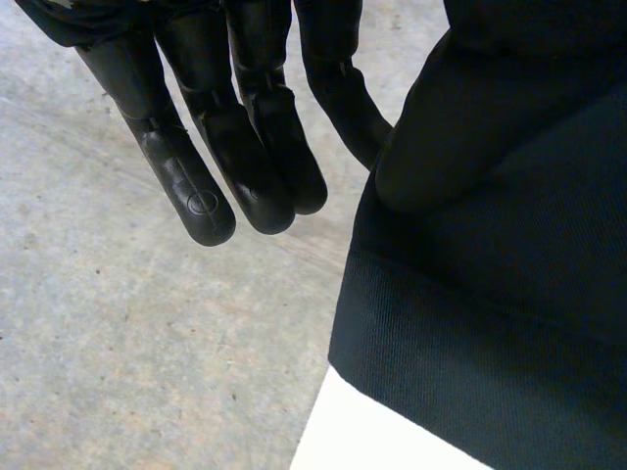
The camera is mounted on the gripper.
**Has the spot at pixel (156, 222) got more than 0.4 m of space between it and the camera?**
yes

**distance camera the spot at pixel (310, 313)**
0.520 m

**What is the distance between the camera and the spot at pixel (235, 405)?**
0.479 m

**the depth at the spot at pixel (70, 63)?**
0.509 m

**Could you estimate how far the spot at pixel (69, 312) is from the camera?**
0.456 m

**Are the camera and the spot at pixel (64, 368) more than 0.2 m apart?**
yes

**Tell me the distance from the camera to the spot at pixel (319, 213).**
0.549 m

